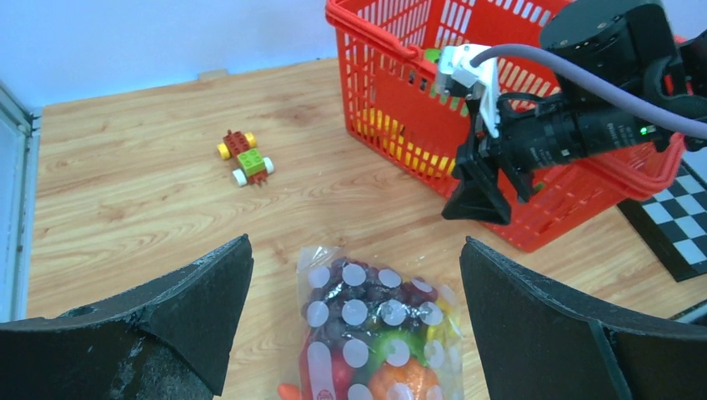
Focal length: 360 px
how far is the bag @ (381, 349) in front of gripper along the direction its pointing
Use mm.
~28 mm
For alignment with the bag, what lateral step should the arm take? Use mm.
Right by 22 mm
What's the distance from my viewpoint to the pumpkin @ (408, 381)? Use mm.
~332 mm
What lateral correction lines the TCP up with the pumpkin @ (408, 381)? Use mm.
Right by 47 mm
